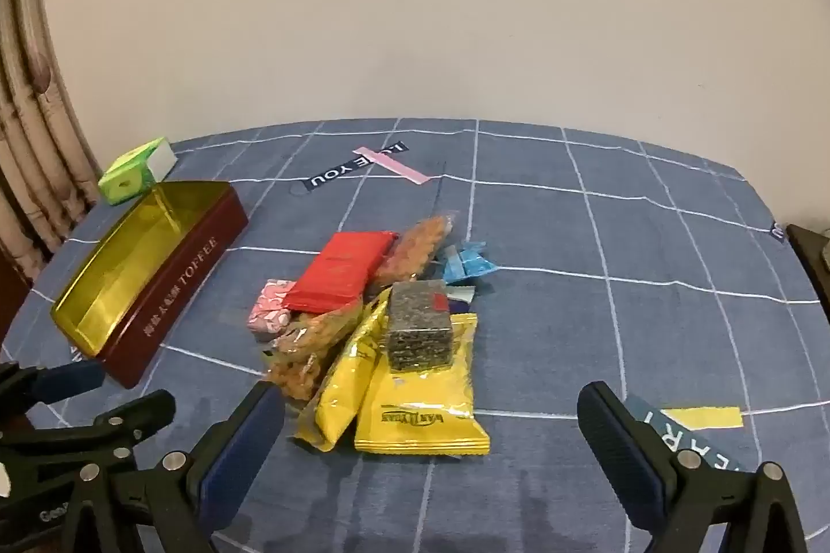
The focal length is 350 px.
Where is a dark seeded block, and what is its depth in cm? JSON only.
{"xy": [418, 308], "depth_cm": 20.2}
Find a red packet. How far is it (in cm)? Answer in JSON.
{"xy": [338, 274], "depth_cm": 26.3}
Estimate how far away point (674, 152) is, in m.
0.433
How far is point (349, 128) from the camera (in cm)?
48.9
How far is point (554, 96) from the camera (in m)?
0.437
